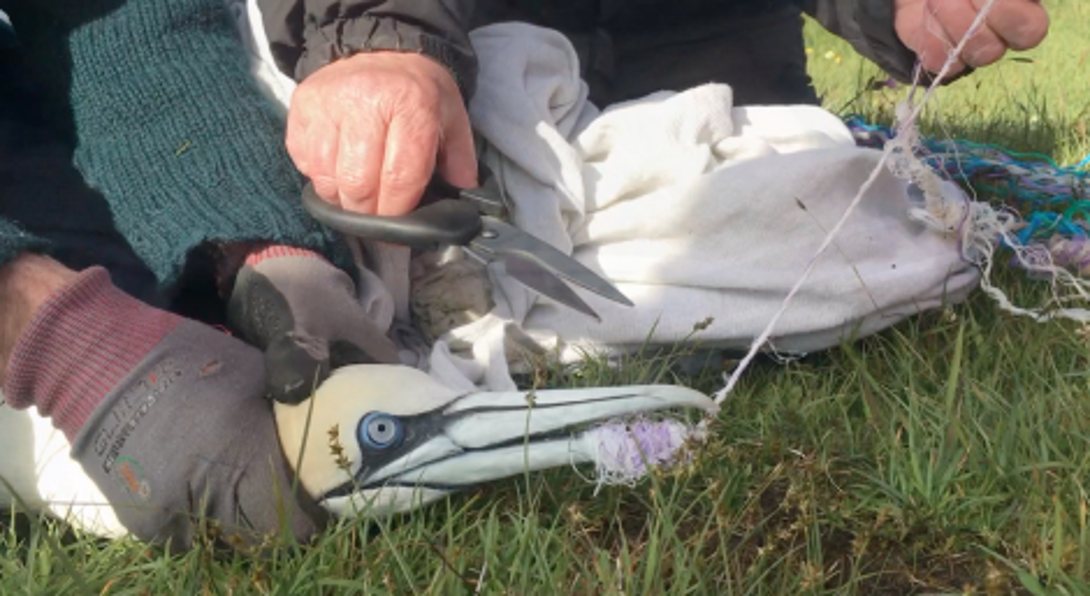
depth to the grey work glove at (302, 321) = 84 cm
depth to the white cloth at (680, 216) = 96 cm
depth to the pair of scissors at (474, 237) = 84 cm
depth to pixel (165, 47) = 96 cm
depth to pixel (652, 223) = 96 cm
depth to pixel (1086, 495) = 76 cm
